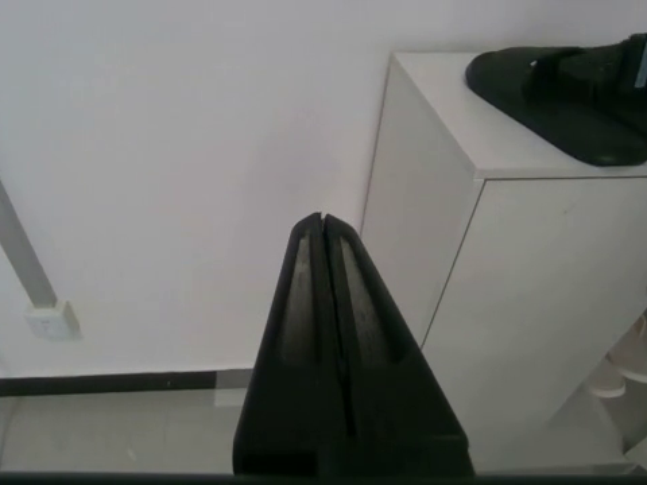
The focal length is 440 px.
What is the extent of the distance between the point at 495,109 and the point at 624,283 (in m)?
0.241

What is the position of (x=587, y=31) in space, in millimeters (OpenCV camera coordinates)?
(364, -293, 647)

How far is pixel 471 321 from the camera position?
1.679 ft

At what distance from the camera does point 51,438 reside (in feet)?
3.218

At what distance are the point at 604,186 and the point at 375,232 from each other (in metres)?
0.351

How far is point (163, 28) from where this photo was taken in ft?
1.833

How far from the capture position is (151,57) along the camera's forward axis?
57.7 centimetres

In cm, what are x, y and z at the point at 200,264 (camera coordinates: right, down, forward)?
(-23.8, 4.2, 82.9)

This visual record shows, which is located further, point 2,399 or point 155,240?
point 2,399

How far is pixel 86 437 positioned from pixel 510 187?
41.87 inches

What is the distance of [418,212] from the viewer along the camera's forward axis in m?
0.533

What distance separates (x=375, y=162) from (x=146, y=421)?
0.823m

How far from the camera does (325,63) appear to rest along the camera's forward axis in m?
0.618

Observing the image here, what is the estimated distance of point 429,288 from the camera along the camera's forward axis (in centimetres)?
50.6

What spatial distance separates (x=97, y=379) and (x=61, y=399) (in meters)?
0.123

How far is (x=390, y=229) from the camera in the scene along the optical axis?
638 mm

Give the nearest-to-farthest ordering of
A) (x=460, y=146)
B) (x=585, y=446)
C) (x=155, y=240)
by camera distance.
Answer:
(x=460, y=146) < (x=155, y=240) < (x=585, y=446)

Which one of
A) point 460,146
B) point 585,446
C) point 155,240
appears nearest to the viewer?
point 460,146

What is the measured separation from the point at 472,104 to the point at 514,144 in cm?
9.3

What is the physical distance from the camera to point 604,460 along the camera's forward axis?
3.033 feet

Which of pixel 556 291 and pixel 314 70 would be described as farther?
pixel 314 70

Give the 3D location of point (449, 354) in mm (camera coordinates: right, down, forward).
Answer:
(152, 138, 553)
